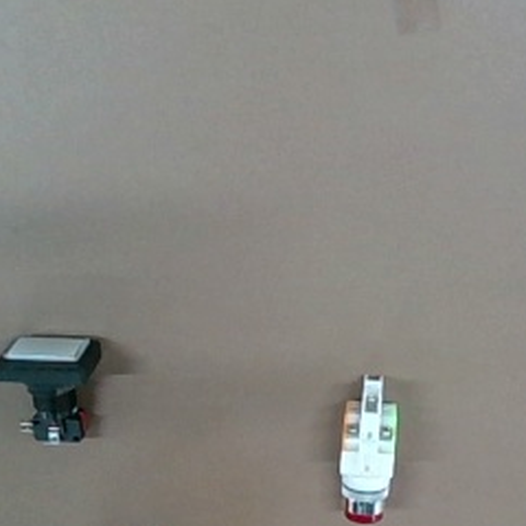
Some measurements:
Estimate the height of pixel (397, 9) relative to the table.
0 millimetres
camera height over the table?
473 millimetres
